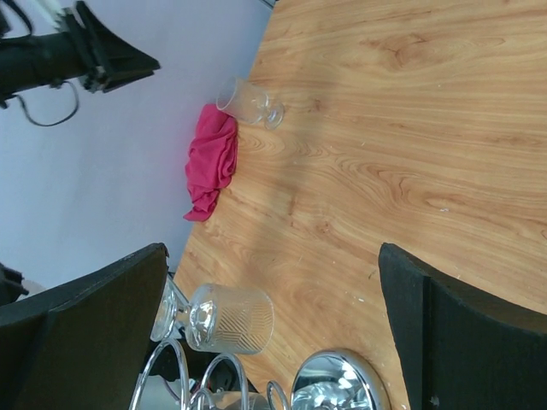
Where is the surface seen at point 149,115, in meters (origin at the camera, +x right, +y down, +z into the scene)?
(-0.273, -0.198, 0.824)

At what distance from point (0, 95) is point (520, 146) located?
580 mm

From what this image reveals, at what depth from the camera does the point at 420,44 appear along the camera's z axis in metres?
0.493

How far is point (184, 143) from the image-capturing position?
0.882 m

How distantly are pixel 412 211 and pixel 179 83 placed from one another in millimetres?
619

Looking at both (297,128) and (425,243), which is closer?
(425,243)

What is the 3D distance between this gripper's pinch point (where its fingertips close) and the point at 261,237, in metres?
0.517

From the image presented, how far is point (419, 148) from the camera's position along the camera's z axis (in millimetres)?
454

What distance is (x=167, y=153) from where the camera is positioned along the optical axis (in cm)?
86.9

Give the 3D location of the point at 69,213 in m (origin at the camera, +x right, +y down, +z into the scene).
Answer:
(-0.431, 0.017, 0.790)

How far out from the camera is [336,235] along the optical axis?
0.526 m

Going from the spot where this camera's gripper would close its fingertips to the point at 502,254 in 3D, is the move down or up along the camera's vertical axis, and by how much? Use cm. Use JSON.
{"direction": "down", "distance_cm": 3.0}

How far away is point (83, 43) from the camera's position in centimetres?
47.0

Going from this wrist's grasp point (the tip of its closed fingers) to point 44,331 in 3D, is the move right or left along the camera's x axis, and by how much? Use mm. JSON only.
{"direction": "left", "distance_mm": 46}

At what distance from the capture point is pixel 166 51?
2.637ft

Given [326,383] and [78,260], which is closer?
[326,383]

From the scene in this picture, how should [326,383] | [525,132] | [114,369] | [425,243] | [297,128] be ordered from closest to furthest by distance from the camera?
1. [114,369]
2. [525,132]
3. [425,243]
4. [326,383]
5. [297,128]

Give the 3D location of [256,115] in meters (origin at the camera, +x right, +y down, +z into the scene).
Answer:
(-0.032, -0.177, 0.729)

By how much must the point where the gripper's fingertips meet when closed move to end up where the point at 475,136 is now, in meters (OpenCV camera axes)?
(0.227, -0.096, 0.252)

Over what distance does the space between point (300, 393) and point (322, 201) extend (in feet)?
0.878

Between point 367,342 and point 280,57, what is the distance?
588mm

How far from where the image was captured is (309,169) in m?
0.608

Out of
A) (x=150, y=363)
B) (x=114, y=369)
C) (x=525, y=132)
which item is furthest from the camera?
(x=150, y=363)

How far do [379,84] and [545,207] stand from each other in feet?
0.949

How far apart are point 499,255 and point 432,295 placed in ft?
1.038

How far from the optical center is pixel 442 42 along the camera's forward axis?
46.6cm

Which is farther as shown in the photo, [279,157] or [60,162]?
[60,162]
